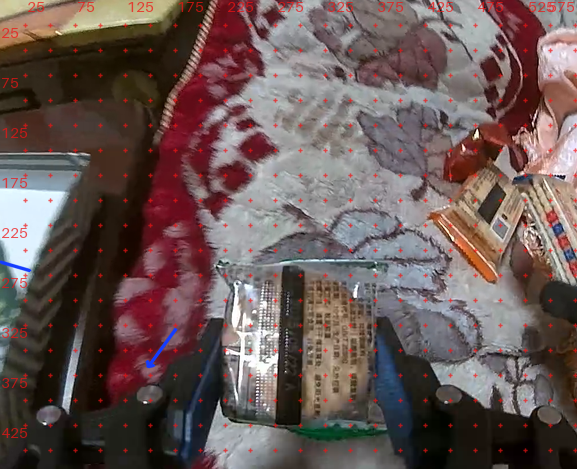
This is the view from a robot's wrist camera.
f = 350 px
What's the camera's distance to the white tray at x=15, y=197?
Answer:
Somewhere near 21.5 cm.
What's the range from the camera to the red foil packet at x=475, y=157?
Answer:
About 26.8 cm from the camera.
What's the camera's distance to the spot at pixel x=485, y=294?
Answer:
It's about 22.1 cm away.
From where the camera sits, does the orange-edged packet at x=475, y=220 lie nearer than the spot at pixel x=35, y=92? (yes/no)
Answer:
Yes.
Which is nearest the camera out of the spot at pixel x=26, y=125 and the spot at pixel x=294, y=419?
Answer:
I'd say the spot at pixel x=294, y=419.
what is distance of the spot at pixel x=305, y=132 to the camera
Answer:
Roughly 28.5 cm.
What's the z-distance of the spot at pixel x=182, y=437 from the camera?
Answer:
6.7 cm from the camera.
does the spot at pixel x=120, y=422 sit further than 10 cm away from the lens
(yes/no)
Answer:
No.
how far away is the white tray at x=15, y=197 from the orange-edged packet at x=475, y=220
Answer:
The distance is about 35.3 cm.
